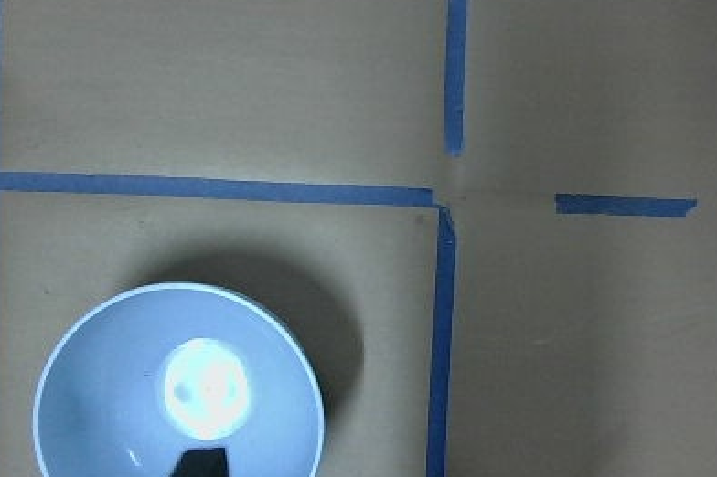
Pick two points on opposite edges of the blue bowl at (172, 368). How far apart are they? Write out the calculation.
True size ≈ 13.6 cm
Opposite edges: (33, 416), (322, 421)
Apparent size = √((322 - 33)² + (421 - 416)²) = 289 px
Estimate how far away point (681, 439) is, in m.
0.452
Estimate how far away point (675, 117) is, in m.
0.442
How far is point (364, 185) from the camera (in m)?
0.444
